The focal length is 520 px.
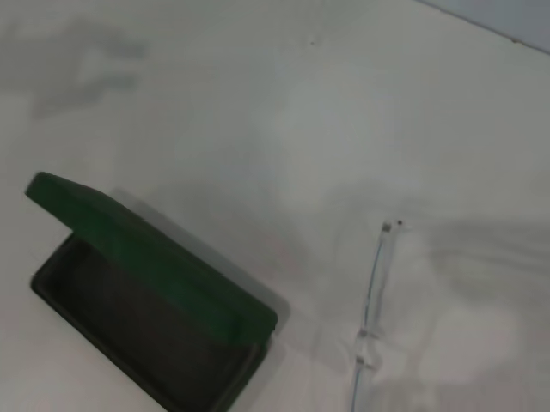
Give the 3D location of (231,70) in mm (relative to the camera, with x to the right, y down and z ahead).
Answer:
(-42, -115, 438)

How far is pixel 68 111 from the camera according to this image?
0.448 meters

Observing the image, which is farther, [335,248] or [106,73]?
[106,73]

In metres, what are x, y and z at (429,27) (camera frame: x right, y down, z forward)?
(0.119, -0.146, 0.422)

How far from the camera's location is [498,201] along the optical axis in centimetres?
34.8

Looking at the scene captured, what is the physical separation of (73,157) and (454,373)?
12.75 inches

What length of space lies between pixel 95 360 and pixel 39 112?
232 mm

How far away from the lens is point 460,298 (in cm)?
32.2

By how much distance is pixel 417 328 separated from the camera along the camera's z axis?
0.318m

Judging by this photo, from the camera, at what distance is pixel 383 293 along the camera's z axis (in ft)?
1.083

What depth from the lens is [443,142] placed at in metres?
0.374

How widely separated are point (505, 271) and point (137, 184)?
0.267 m

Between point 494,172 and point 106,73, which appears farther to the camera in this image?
point 106,73

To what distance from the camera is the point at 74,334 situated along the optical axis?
1.161ft

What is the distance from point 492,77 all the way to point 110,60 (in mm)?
321

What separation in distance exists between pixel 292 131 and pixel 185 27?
0.517ft

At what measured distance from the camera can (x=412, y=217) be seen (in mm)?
353

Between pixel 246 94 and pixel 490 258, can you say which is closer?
pixel 490 258

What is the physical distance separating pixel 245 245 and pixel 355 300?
0.085 metres

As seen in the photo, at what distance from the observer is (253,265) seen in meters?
0.353

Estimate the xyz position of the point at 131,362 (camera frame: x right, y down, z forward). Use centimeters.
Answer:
(-9.4, 9.8, 33.1)
